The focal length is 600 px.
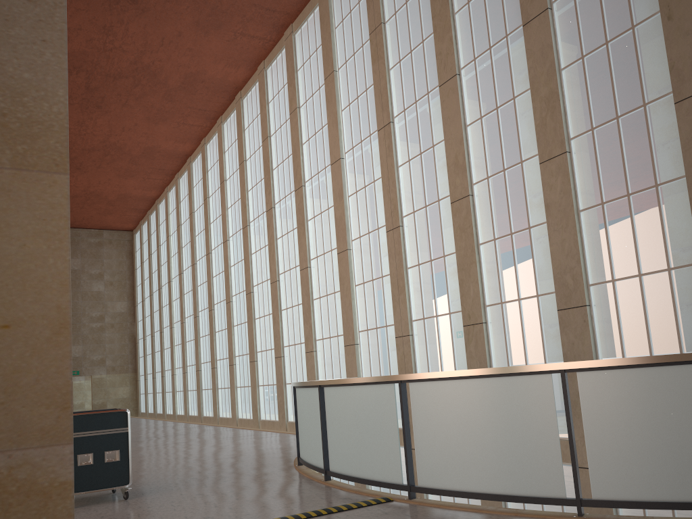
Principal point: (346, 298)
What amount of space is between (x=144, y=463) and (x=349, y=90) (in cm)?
1477

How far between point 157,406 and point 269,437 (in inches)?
1276

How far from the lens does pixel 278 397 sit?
1084 inches

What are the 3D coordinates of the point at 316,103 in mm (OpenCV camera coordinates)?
(-1204, -8013, 24491)

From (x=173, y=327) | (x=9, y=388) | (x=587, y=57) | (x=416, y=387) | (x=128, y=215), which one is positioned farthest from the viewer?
(x=128, y=215)

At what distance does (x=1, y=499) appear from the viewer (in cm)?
414

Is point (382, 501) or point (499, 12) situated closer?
point (382, 501)

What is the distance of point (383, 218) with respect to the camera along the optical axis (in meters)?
20.2

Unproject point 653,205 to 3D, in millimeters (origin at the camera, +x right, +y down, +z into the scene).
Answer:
(6092, -1839, 11836)

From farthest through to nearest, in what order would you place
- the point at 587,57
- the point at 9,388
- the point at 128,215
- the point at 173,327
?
1. the point at 128,215
2. the point at 173,327
3. the point at 587,57
4. the point at 9,388

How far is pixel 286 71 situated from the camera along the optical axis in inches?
1067

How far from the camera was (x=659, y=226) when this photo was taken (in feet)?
38.5

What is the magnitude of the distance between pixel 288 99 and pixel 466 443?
21950mm

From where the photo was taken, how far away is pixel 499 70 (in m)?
15.5

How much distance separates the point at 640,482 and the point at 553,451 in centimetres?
94

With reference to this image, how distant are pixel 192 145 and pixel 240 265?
36.3 feet

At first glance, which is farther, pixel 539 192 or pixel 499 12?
pixel 499 12

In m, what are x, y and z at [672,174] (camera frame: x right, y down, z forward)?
(6.29, -2.40, 11.50)

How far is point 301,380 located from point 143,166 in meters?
23.6

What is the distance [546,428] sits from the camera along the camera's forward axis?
280 inches

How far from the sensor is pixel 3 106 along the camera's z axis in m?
4.52

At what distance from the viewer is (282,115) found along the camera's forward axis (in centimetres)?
2749

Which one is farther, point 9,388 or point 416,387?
point 416,387
